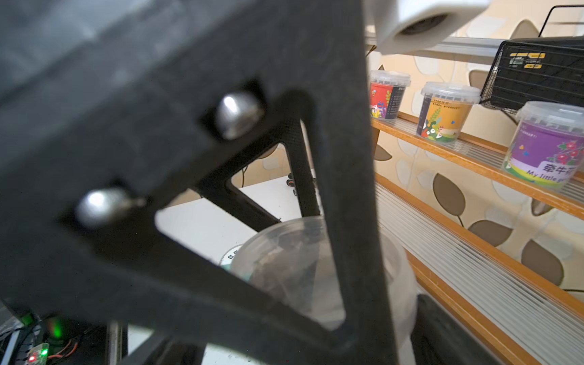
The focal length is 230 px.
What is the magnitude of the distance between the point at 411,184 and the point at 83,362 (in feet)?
2.503

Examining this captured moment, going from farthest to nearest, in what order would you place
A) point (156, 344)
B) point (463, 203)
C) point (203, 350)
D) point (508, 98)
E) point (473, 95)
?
point (463, 203) → point (508, 98) → point (473, 95) → point (203, 350) → point (156, 344)

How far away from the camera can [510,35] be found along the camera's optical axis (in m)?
0.430

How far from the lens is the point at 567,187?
21.7 centimetres

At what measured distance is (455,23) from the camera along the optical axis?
78 millimetres

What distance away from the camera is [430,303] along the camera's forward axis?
0.275 ft

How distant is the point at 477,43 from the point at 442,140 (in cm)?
31.5

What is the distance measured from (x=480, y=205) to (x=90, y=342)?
2.592 ft

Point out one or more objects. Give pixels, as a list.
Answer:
- container (290, 264)

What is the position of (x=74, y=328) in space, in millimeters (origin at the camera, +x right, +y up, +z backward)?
(-330, -208, -368)

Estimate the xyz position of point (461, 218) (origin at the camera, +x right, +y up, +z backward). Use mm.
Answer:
(441, -87, -564)

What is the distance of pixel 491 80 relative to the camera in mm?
336

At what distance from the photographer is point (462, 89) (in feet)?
0.877

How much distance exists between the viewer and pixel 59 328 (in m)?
0.359

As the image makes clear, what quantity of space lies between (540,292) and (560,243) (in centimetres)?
26.7

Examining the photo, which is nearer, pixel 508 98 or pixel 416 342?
pixel 416 342

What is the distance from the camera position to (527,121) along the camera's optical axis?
0.685 feet

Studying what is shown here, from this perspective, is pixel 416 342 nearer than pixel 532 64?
Yes
